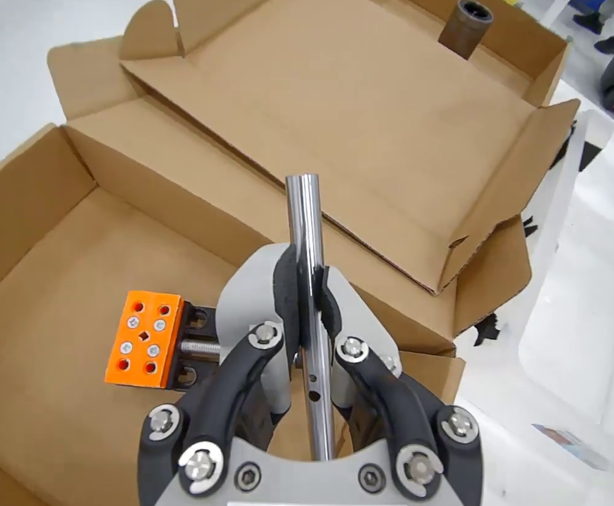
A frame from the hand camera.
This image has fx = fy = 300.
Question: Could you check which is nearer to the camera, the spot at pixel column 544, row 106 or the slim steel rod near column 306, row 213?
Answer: the slim steel rod near column 306, row 213

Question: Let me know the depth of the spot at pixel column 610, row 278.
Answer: about 31.7 centimeters

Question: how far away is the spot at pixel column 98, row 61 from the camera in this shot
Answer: about 22.8 centimeters

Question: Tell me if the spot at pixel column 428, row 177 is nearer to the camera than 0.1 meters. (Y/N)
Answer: N

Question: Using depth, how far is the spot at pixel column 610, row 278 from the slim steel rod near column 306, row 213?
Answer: about 39.8 centimeters

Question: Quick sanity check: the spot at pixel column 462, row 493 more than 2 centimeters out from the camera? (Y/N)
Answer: Y

